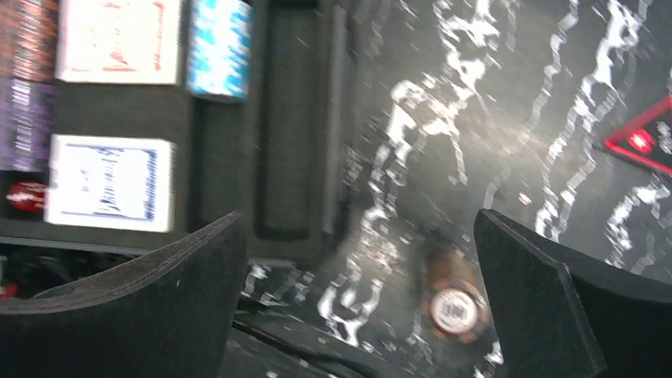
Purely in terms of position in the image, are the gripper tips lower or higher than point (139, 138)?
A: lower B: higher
A
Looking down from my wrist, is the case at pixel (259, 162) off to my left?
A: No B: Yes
B
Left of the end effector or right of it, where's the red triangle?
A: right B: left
A
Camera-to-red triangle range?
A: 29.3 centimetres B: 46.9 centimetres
A
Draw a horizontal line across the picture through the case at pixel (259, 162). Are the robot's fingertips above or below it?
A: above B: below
B
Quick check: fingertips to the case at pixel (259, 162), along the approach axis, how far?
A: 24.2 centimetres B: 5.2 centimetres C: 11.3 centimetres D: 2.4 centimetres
C
